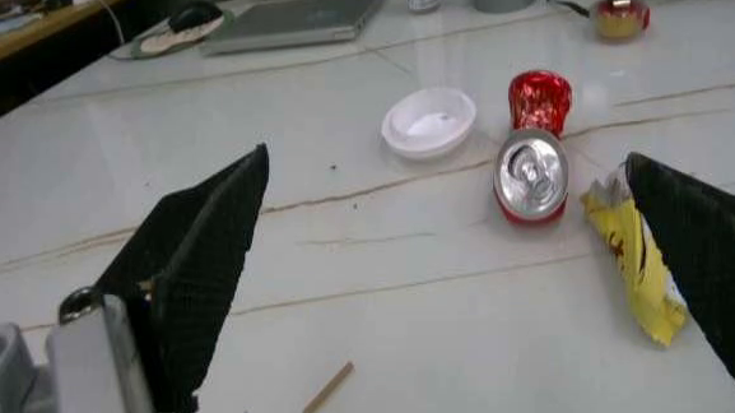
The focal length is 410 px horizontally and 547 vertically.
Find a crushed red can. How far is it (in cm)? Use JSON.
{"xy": [531, 163], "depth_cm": 30.9}
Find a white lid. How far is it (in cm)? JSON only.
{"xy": [427, 123], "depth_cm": 43.6}
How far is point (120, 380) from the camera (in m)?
0.06
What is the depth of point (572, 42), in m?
0.52
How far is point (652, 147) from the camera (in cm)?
34.9
